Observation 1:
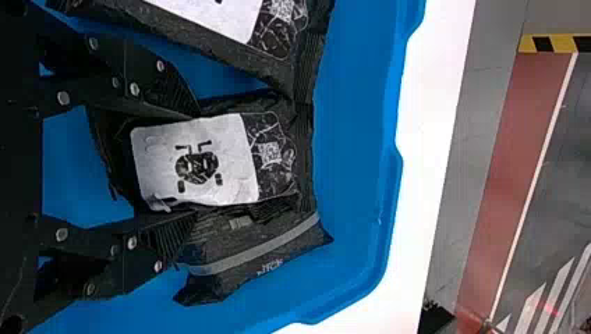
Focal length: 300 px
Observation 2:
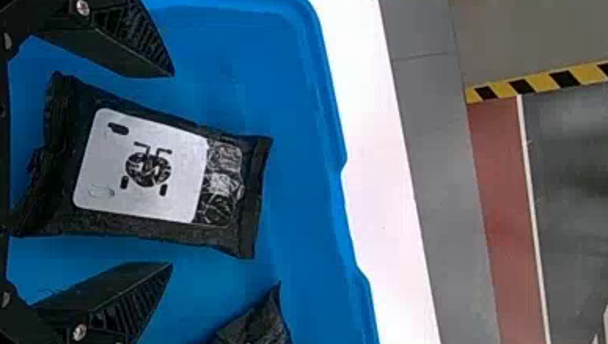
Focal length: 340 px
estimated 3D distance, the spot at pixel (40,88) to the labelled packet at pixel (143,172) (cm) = 8
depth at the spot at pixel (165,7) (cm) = 19
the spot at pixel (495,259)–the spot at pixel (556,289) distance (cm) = 140
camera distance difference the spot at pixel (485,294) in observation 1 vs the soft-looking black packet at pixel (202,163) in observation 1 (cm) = 277
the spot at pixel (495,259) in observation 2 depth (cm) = 236
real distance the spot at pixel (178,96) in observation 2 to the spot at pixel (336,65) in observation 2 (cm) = 16
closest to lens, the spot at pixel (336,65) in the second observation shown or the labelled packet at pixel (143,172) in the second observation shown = labelled packet at pixel (143,172) in the second observation shown
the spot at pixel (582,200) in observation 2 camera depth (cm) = 383
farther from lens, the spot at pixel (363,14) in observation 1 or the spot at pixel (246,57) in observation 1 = spot at pixel (363,14) in observation 1
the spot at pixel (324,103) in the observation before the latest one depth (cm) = 24
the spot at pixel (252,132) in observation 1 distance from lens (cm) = 19
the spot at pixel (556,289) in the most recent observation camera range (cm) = 318
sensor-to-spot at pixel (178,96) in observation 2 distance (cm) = 25
